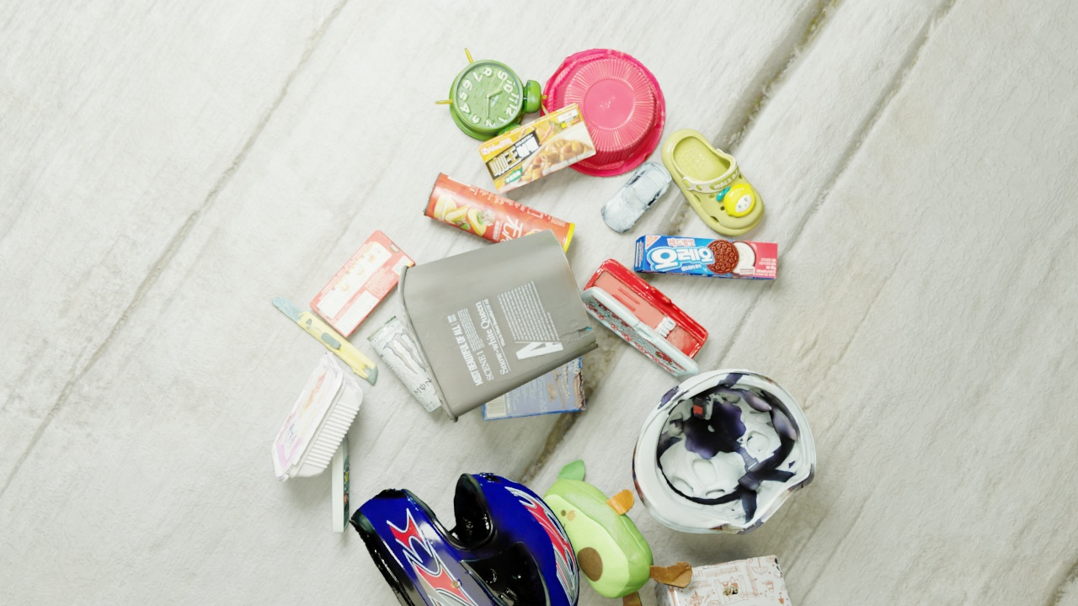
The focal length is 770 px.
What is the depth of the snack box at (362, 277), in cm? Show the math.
Edge pixels: (396, 245), (327, 322)
Real size across the view ≈ 15.5 cm
Apparent size = √((396 - 327)² + (322 - 245)²) = 103 px
Depth = focal length · real size / apparent size = 770 · 15.5 / 103 = 115.9 cm
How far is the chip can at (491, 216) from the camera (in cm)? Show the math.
Edge pixels: (430, 193), (569, 247)
Real size across the view ≈ 21.8 cm
Apparent size = √((569 - 430)² + (247 - 193)²) = 149 px
Depth = focal length · real size / apparent size = 770 · 21.8 / 149 = 112.7 cm
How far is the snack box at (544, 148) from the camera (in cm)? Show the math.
Edge pixels: (487, 169), (587, 126)
Real size across the view ≈ 15.4 cm
Apparent size = √((587 - 487)² + (169 - 126)²) = 109 px
Depth = focal length · real size / apparent size = 770 · 15.4 / 109 = 108.8 cm
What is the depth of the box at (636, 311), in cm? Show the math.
Edge pixels: (584, 285), (699, 368)
Real size across the view ≈ 20.9 cm
Apparent size = √((699 - 584)² + (368 - 285)²) = 142 px
Depth = focal length · real size / apparent size = 770 · 20.9 / 142 = 113.3 cm
